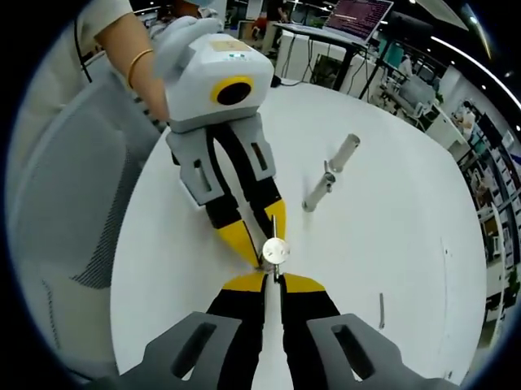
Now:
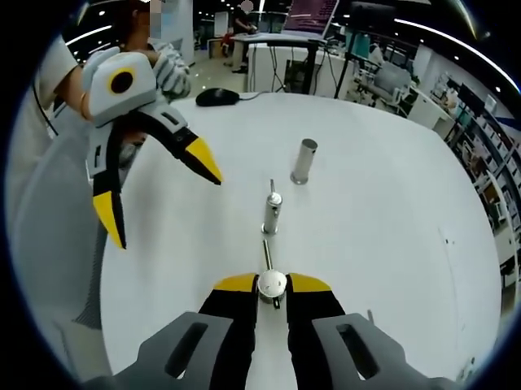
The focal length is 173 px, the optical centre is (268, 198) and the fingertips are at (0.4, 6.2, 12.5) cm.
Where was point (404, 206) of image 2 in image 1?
[416, 212]
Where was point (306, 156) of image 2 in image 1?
[348, 148]
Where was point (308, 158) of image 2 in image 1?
[350, 150]
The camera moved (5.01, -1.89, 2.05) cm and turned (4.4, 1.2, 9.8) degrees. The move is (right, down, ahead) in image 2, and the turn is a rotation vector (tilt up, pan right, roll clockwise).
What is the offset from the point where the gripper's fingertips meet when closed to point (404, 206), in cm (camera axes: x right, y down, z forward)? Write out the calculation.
Same point in image 1: (416, 212)
Lens distortion: too large to triangulate
Depth by eye: about 23.2 cm
Right of the camera: about 23.8 cm
Down from the camera: about 1.4 cm
Offset = (right, down, depth) - fingertips = (23.8, 1.4, 23.2) - (0.4, 6.2, 12.5) = (23.4, -4.8, 10.7) cm
If I closed now, would that point be between the fingertips? no
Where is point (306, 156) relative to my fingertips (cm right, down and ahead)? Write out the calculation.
Same point in image 1: (348, 148)
Lens distortion: too large to triangulate
Depth by eye: about 19.8 cm
Right of the camera: about 4.5 cm
Down from the camera: about -5.0 cm
Offset = (right, down, depth) - fingertips = (4.5, -5.0, 19.8) - (0.4, 6.2, 12.5) = (4.1, -11.2, 7.3) cm
If I closed now, would that point be between the fingertips? no
